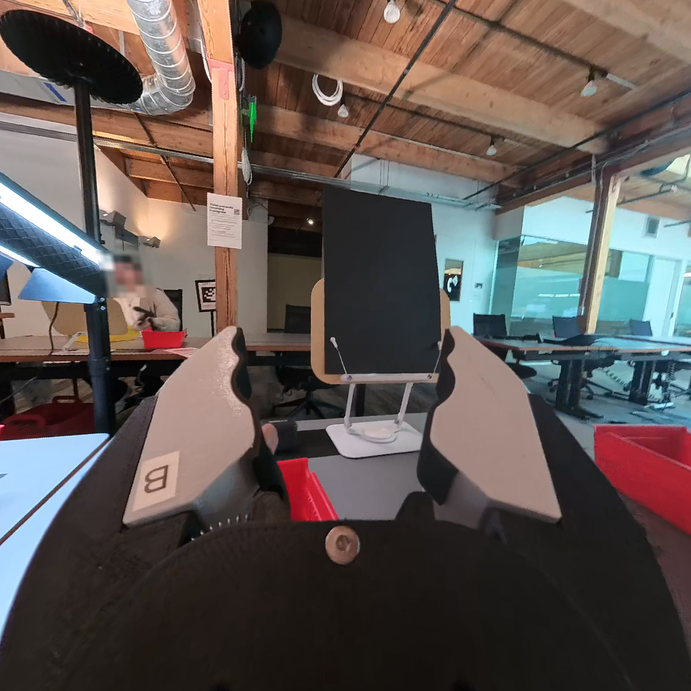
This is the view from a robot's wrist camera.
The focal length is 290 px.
whether the lamp pole at (x=99, y=346) is farther from the viewer than the person at (x=145, y=310)

no

please estimate depth for the white stand at (x=376, y=435)

~0.69 m

Please give distance of the red bin at (x=308, y=493) from the white stand at (x=376, y=435).

~0.35 m

